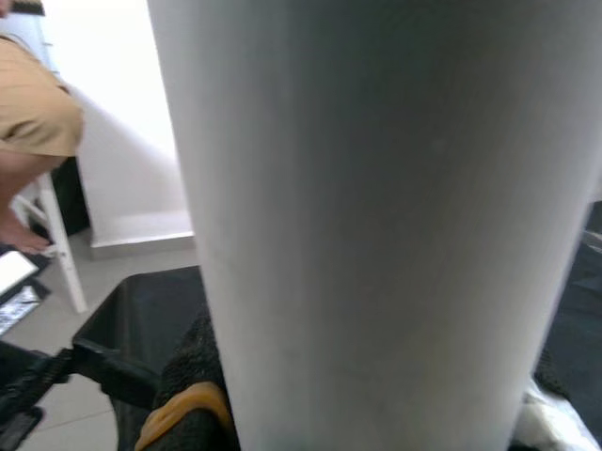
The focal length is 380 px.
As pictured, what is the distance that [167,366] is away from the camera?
68mm

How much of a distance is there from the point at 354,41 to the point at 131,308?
1.031 ft

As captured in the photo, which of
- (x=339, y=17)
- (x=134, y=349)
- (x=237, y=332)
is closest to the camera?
(x=339, y=17)

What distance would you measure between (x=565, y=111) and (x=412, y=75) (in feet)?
0.063

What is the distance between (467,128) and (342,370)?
38 millimetres

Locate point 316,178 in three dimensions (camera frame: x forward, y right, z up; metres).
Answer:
(0.048, 0.002, 0.006)

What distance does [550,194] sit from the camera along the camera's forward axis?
1.93 inches

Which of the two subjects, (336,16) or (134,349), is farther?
(134,349)

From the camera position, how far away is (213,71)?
50 mm

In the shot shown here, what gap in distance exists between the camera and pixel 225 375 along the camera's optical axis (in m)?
0.067

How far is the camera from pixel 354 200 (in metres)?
0.048

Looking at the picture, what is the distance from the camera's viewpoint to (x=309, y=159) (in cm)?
4.8

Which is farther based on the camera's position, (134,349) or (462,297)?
(134,349)

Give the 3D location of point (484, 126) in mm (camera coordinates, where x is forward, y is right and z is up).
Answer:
(45, 21, 11)

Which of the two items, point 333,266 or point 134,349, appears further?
point 134,349

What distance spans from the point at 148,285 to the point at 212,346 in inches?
11.43

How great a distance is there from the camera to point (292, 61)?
1.77 inches

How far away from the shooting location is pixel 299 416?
0.063m

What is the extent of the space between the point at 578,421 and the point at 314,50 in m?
0.072

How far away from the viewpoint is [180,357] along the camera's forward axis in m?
0.068

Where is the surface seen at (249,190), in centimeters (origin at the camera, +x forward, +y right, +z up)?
(5.2, -0.7, 0.5)

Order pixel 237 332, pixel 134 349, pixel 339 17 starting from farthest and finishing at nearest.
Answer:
1. pixel 134 349
2. pixel 237 332
3. pixel 339 17
